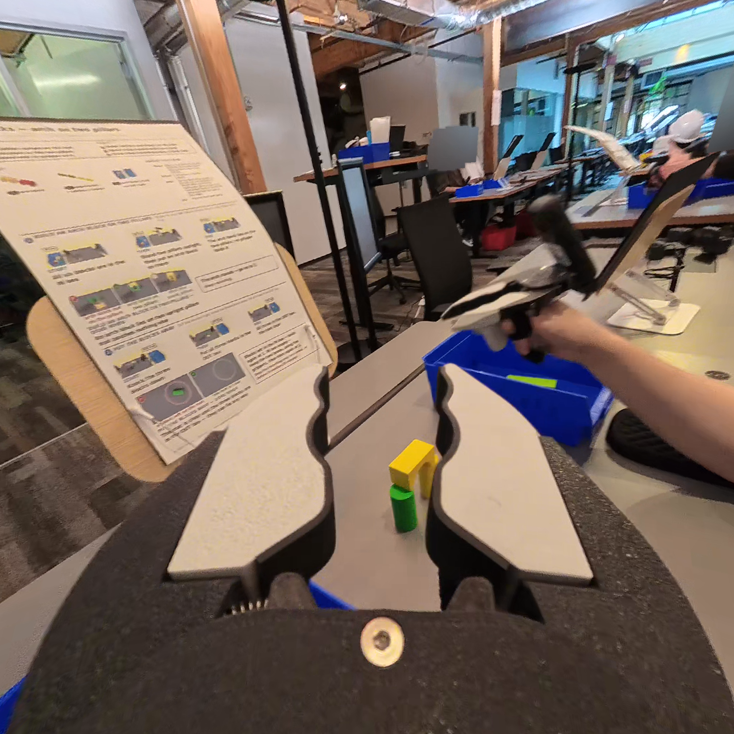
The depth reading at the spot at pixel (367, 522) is 47.5 centimeters.
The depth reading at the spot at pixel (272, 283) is 56.3 centimeters.
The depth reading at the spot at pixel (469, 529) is 6.6 centimeters.
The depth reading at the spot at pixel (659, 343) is 82.1 centimeters.
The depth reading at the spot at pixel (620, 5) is 459.8 centimeters.
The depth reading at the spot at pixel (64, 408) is 271.5 centimeters.
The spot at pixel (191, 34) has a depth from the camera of 257.0 centimeters.
